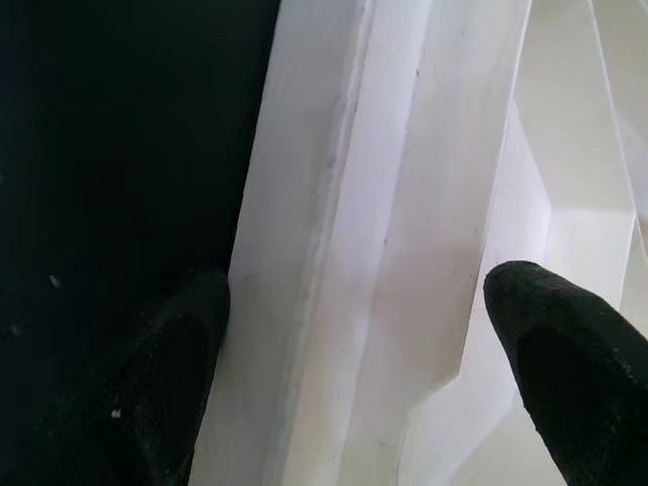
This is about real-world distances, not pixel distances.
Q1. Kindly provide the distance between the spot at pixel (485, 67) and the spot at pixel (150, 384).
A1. 12.3 centimetres

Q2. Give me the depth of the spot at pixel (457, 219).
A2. 12.9 centimetres

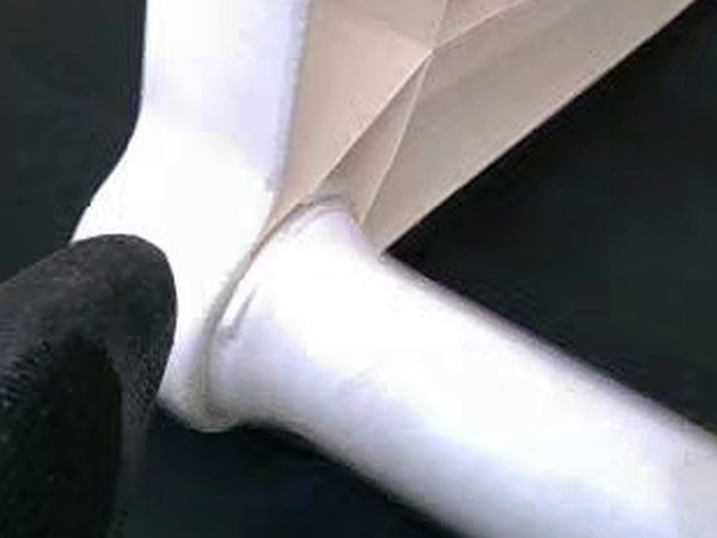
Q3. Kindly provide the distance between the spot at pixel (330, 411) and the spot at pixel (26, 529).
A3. 12.2 centimetres

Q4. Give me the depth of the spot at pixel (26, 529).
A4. 7.2 centimetres

